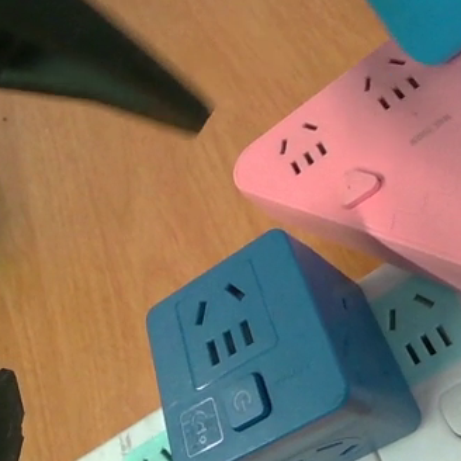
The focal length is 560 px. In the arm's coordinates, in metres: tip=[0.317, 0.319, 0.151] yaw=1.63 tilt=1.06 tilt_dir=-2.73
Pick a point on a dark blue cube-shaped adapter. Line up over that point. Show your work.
Dark blue cube-shaped adapter: at (281, 382)
Where the gripper would land: (427, 451)
Offset right in the image ≈ -0.021 m
Offset up in the image ≈ 0.014 m
Image right, in the arm's axes = (cos(yaw), sin(yaw)) = (cos(1.63), sin(1.63)) = (-0.059, 0.998)
Image up, in the arm's axes = (-sin(yaw), cos(yaw)) = (-0.998, -0.059)
Move = offset right × image right + offset up × image up = -0.021 × (-0.059, 0.998) + 0.014 × (-0.998, -0.059) = (-0.013, -0.022) m
Goal = tip + move = (0.317, 0.319) + (-0.013, -0.022) = (0.304, 0.297) m
Length of the move = √((-0.013)² + (-0.022)²) = 0.026 m
Lined up before moving (within 0.02 m)? 0.026 ≥ 0.02, so no
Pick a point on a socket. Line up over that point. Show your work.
Socket: at (450, 169)
Where the gripper would land: (427, 451)
Offset right in the image ≈ 0.029 m
Offset up in the image ≈ 0.080 m
Image right, in the arm's axes = (cos(yaw), sin(yaw)) = (cos(1.63), sin(1.63)) = (-0.059, 0.998)
Image up, in the arm's axes = (-sin(yaw), cos(yaw)) = (-0.998, -0.059)
Move = offset right × image right + offset up × image up = 0.029 × (-0.059, 0.998) + 0.080 × (-0.998, -0.059) = (-0.082, 0.024) m
Goal = tip + move = (0.317, 0.319) + (-0.082, 0.024) = (0.235, 0.343) m
Length of the move = √((-0.082)² + 0.024²) = 0.085 m
Lined up before moving (within 0.02 m)? 0.085 ≥ 0.02, so no
